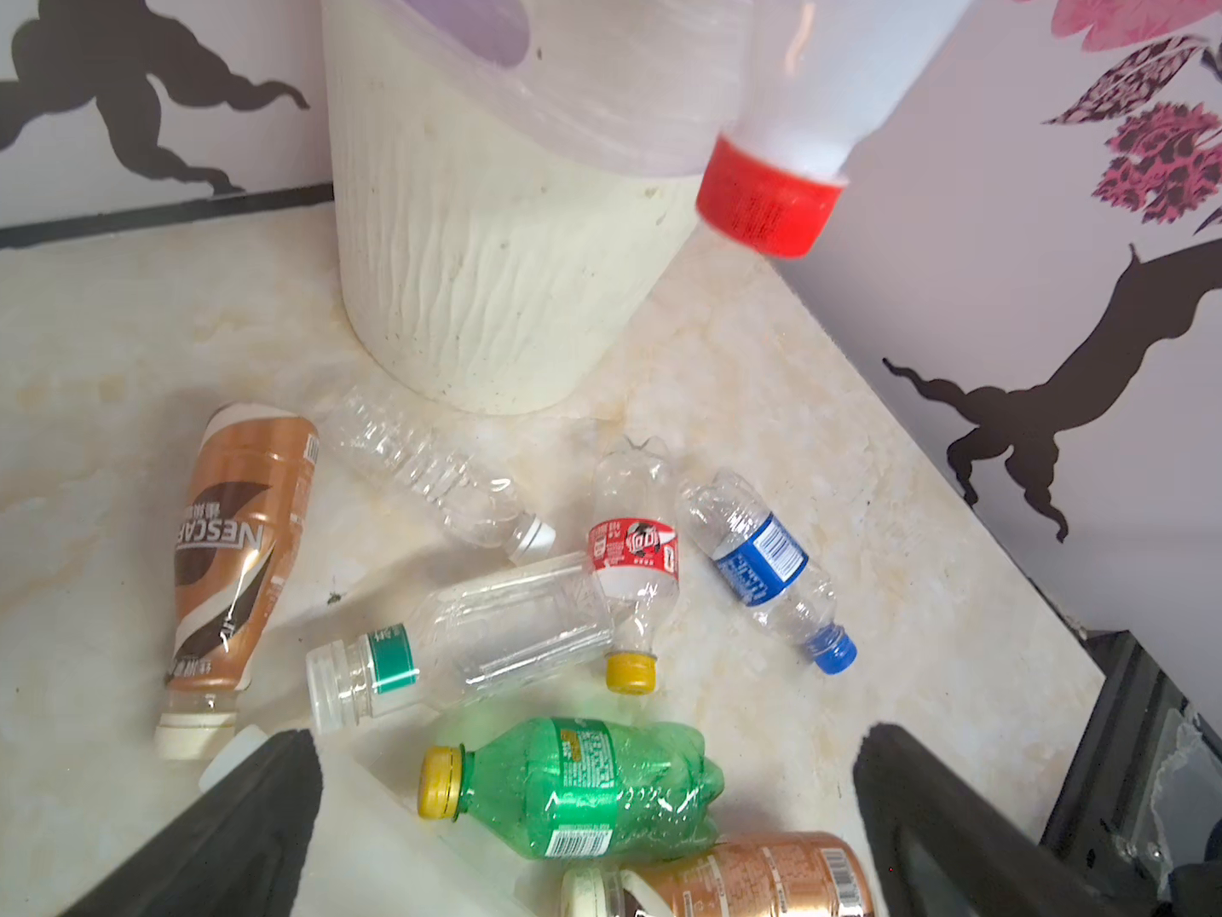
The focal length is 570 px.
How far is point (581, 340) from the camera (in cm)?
38.3
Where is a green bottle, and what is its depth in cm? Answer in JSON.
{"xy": [577, 787], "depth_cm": 28.5}
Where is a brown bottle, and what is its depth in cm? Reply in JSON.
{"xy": [770, 903], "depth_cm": 29.4}
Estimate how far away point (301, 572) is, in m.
0.34
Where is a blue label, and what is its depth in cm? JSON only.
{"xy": [764, 562], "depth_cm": 40.5}
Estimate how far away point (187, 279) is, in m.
0.40
